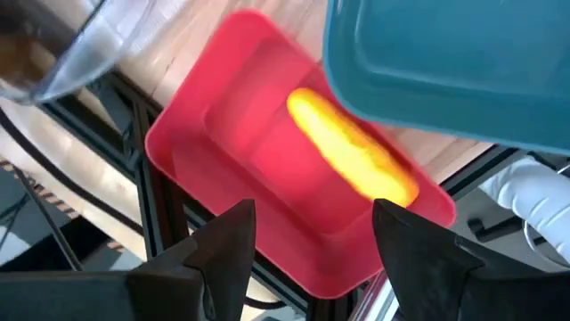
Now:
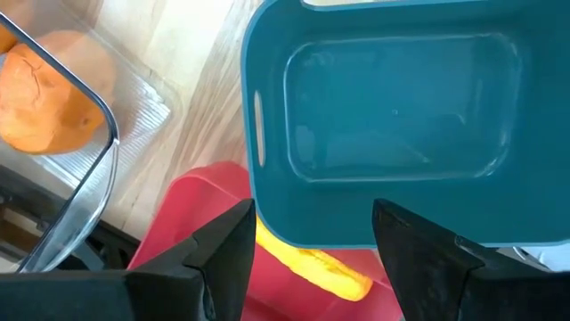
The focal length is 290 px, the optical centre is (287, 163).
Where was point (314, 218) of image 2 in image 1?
[378, 101]
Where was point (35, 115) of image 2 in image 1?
out of view
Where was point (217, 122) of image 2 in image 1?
out of view
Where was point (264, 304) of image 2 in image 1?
[286, 205]
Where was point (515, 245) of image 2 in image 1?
out of view
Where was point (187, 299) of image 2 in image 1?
on the gripper
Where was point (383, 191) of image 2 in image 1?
[455, 97]
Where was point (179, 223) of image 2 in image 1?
[215, 95]
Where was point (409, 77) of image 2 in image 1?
out of view
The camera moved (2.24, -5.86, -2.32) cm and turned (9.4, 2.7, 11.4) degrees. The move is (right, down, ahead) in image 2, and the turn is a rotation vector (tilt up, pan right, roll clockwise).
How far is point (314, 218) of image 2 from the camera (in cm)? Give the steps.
Same point in image 1: (378, 101)
Lens distortion: small
Without the rotation = (378, 101) rotated by (-9.4, -2.7, -11.4) degrees = (352, 135)
Disparity in y = 135 - 218 = -83 px
Pixels from centre = 135 - 163 = -28 px
Depth = (focal length * move down - pixels from centre * move ahead) / disparity = (290 * (-5.86) - (-28) * (-2.32)) / (-83) = (-1699.4 - 64.96) / (-83) = -1764.36 / (-83) = 21.3 cm
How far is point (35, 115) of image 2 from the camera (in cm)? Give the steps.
Same point in image 1: out of view, so can't triangulate
Depth: about 18.7 cm
